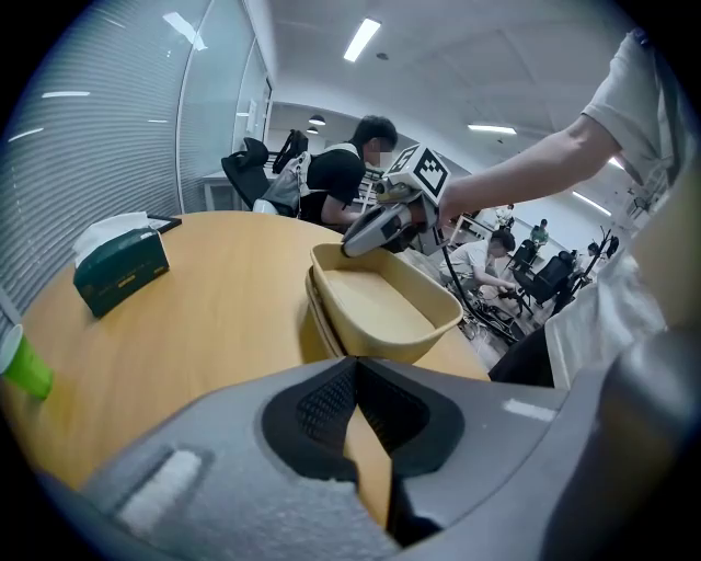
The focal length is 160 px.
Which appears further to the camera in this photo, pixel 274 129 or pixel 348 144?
pixel 274 129

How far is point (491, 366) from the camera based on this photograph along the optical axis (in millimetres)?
1088

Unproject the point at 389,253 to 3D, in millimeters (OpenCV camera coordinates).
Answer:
(55, -35, 245)

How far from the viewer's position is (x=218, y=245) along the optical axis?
297 millimetres

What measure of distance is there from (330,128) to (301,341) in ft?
15.156

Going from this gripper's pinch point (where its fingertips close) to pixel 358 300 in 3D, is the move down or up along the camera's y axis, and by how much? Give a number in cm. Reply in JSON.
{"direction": "up", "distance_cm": 2.5}

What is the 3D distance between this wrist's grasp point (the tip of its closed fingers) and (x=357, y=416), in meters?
0.095

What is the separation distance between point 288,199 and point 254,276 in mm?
668

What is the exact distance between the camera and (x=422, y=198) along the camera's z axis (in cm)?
20.2

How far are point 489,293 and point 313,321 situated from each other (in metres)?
2.707

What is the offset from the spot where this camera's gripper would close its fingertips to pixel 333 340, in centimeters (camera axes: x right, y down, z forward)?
(-2.5, 0.2, 2.8)

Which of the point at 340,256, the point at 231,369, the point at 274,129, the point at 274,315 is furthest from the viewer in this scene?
the point at 274,129

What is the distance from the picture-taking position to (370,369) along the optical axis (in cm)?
9.2

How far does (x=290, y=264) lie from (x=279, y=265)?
21 millimetres

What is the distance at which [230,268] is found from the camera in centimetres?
25.1

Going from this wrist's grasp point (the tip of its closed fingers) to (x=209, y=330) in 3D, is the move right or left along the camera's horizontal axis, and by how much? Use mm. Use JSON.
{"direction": "left", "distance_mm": 182}

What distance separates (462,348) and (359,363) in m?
0.220

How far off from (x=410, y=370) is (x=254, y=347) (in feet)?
0.543

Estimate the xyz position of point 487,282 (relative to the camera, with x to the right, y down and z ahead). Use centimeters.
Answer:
(124.3, 5.2, 127.7)

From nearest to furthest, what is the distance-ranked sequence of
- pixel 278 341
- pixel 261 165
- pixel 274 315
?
pixel 278 341 → pixel 274 315 → pixel 261 165

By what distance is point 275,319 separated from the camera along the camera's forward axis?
20.0 cm

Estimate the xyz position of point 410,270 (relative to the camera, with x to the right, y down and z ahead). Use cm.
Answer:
(7.7, -0.9, 21.5)

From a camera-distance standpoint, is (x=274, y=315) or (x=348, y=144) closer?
(x=274, y=315)

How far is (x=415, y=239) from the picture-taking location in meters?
0.256

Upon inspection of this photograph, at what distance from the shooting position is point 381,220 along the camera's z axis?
0.218 m

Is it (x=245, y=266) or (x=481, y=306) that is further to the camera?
(x=481, y=306)

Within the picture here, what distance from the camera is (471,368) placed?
0.642ft
